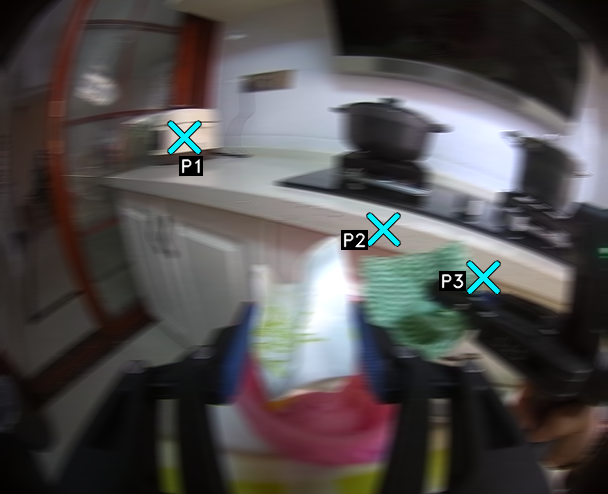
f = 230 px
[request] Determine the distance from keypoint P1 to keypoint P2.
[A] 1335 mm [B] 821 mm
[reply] B
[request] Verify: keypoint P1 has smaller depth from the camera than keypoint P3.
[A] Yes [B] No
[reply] B
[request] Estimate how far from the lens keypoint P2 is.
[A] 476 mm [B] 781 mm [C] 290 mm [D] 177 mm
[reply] C
